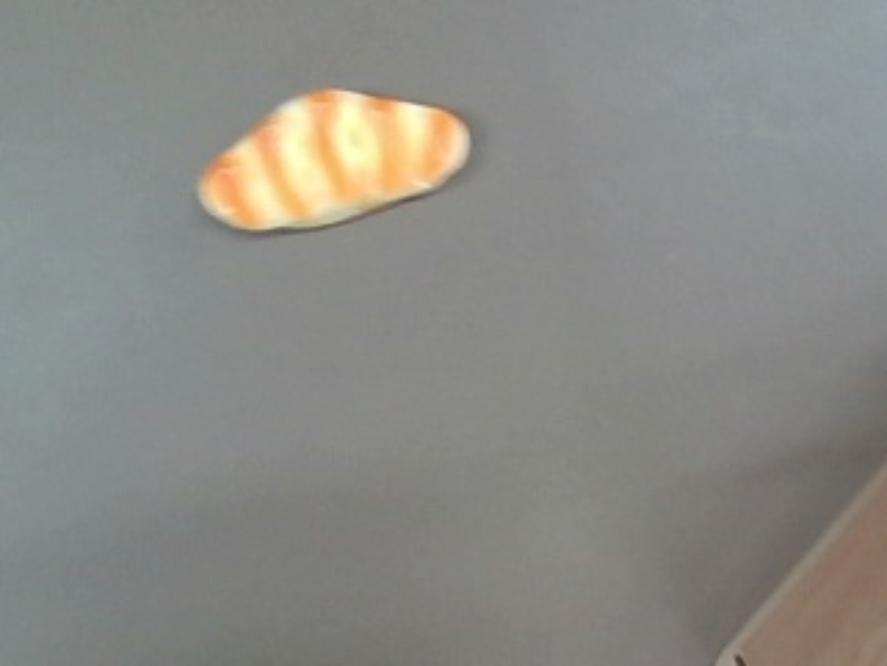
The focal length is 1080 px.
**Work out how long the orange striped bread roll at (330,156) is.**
around 13.5 cm

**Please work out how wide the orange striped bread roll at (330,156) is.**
6.2 cm

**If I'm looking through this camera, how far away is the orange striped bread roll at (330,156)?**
Depth: 52.9 cm.

